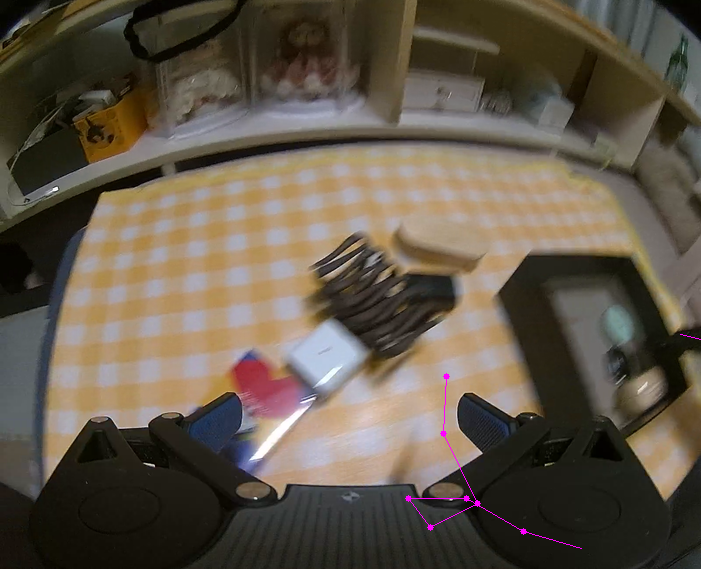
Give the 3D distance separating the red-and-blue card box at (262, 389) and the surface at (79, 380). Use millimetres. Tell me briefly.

About 165 millimeters apart.

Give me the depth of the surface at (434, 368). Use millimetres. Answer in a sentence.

The camera is 260 millimeters from the surface at (434, 368).

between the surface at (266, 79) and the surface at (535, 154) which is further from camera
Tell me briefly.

Looks like the surface at (535, 154).

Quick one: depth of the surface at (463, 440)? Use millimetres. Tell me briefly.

Close to 231 millimeters.

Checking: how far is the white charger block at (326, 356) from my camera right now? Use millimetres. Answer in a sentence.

It's about 227 millimeters away.

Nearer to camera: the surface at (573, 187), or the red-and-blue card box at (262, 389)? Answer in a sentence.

The red-and-blue card box at (262, 389) is closer.

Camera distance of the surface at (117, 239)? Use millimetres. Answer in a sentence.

The surface at (117, 239) sits about 273 millimeters away.

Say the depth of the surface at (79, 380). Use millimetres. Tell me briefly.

Maybe 199 millimeters.

